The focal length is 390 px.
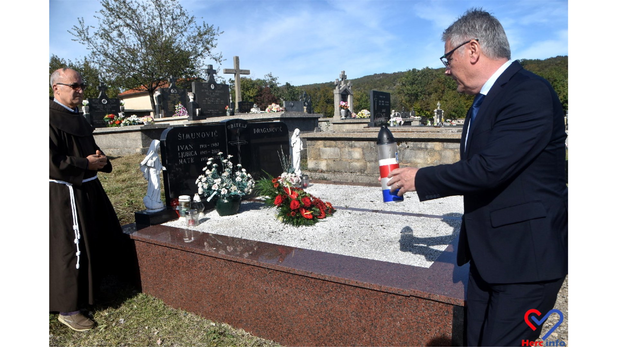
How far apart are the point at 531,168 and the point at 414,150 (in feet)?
17.4

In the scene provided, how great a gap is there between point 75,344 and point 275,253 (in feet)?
5.89

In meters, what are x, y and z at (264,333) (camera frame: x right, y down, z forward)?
(-0.36, 1.31, 3.15)

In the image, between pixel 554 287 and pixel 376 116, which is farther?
pixel 376 116

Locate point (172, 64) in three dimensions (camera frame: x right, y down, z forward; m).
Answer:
(-8.35, -6.70, 23.61)

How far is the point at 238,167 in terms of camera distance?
219 inches

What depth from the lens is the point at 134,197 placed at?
7.25m

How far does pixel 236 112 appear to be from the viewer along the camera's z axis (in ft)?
57.6

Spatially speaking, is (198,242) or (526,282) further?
(198,242)

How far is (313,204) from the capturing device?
4449 millimetres

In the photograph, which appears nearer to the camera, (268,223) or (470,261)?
(470,261)

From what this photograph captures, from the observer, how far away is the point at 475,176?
1.60 metres

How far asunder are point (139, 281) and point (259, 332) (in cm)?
157

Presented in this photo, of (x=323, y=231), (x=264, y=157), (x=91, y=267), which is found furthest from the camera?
(x=264, y=157)

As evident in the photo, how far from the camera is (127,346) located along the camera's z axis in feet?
10.3

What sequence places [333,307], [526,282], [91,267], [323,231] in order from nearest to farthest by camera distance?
[526,282] → [333,307] → [91,267] → [323,231]

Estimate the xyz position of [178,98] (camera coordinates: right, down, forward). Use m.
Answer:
(-7.21, -4.18, 21.41)

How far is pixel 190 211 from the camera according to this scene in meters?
4.29

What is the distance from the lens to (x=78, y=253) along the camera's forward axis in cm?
329

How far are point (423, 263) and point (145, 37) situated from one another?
2451cm

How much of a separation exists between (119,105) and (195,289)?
17.2 metres

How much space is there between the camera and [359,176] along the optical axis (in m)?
7.38

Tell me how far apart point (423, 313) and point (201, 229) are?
2.58 m
